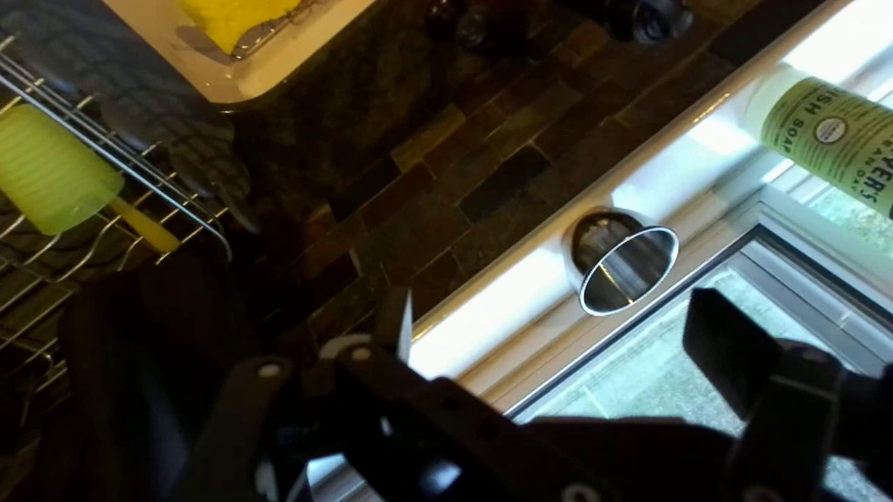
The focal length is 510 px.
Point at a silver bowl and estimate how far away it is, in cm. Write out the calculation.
Location: (631, 270)
Edges: (572, 272), (677, 238)
Apparent size = √((677 − 572)² + (272 − 238)²) = 110 px
True size ≈ 8.7 cm
Distance from the camera = focal length × true size / apparent size = 510 × 8.7 / 110 = 40.3 cm
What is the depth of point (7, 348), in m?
0.536
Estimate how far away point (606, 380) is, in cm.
51.7
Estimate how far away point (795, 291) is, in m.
0.459
